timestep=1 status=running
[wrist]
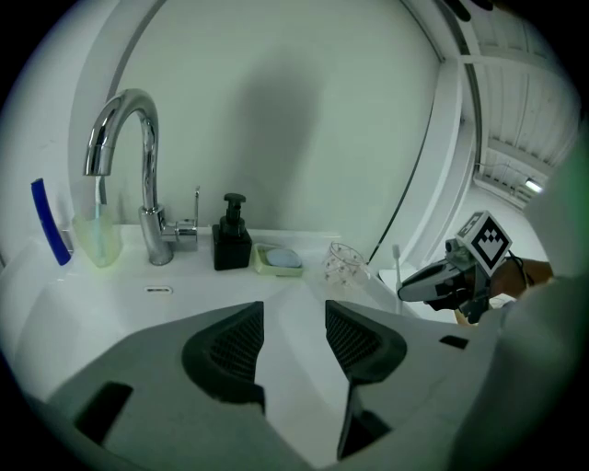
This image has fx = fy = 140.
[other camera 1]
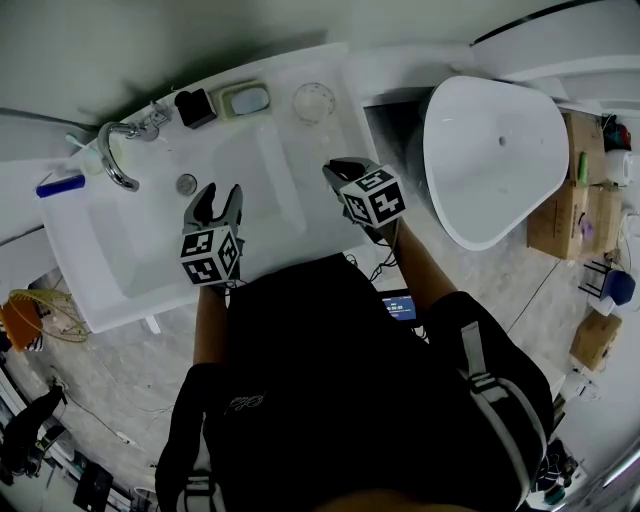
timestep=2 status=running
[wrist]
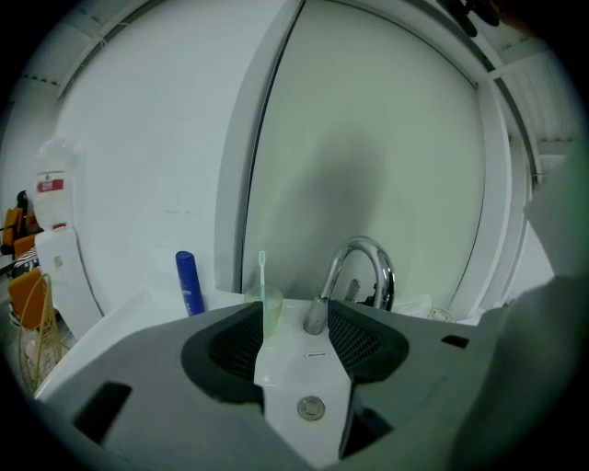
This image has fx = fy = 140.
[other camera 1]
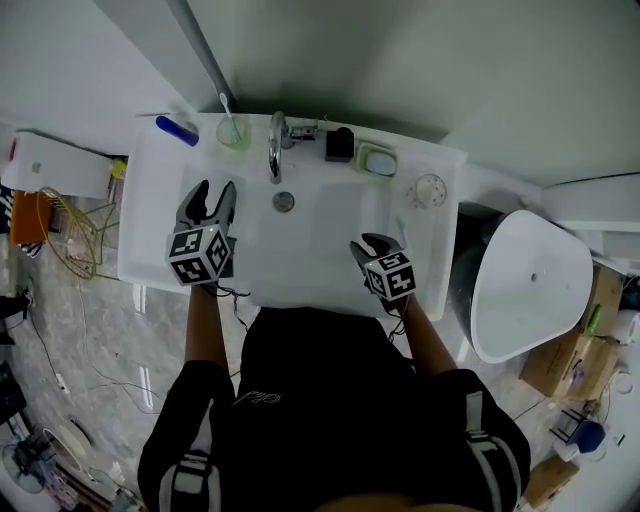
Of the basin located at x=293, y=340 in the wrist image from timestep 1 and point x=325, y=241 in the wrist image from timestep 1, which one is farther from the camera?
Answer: The farther one is point x=325, y=241 in the wrist image from timestep 1.
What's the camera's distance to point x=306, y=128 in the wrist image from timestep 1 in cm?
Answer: Roughly 38.5 cm from the viewpoint.
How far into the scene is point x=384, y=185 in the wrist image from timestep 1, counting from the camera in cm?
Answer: Maybe 69.2 cm.
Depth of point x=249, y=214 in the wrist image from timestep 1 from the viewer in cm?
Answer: It's 44.8 cm away.
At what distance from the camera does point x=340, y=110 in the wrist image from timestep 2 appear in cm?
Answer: 37.2 cm.
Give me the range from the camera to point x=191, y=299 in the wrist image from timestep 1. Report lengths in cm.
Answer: Close to 19.2 cm.
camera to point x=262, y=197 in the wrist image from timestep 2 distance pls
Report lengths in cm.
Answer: Estimated at 42.0 cm.
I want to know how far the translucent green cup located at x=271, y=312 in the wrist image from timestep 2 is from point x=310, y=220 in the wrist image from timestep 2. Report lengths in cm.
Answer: The distance is about 29.7 cm.
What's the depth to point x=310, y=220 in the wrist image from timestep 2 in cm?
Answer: Close to 44.7 cm.
